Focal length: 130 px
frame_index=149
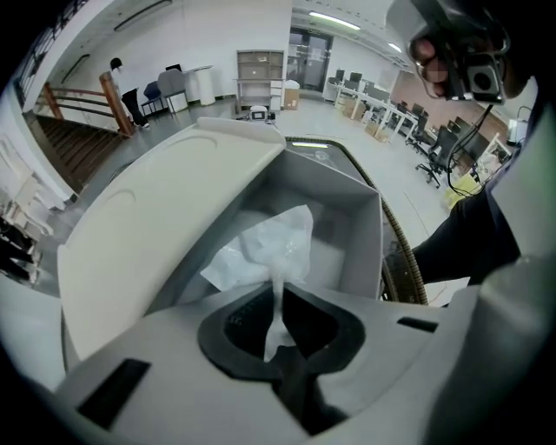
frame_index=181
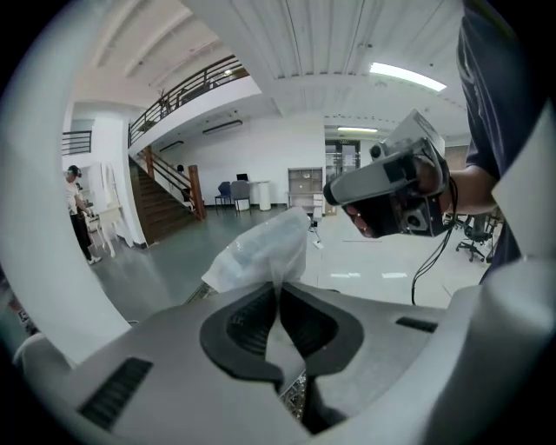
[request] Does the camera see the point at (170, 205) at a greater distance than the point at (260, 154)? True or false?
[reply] False.
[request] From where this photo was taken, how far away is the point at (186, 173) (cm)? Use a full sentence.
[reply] The distance from the camera to the point at (186, 173) is 399 cm.
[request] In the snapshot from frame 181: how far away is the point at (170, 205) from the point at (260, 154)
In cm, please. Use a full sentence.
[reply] The Euclidean distance from the point at (260, 154) to the point at (170, 205) measures 261 cm.
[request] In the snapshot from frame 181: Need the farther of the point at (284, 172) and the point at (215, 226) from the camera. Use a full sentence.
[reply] Checking the point at (284, 172) against the point at (215, 226), the farther from the camera turns out to be the point at (284, 172).
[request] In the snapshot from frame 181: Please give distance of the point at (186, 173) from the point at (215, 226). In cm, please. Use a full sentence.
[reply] The real-world distance between the point at (186, 173) and the point at (215, 226) is approximately 310 cm.
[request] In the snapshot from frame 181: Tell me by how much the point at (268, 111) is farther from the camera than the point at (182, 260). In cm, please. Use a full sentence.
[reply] Measured from the camera, the point at (268, 111) sits behind the point at (182, 260) by 139 cm.
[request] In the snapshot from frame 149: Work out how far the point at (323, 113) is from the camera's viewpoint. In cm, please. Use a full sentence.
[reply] Looking through the camera, the point at (323, 113) is about 253 cm away.
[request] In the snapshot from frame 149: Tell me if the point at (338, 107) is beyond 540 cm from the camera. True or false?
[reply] False.
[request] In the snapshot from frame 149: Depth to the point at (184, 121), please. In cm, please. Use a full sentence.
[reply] Along the camera's viewing axis, the point at (184, 121) is 138 cm out.
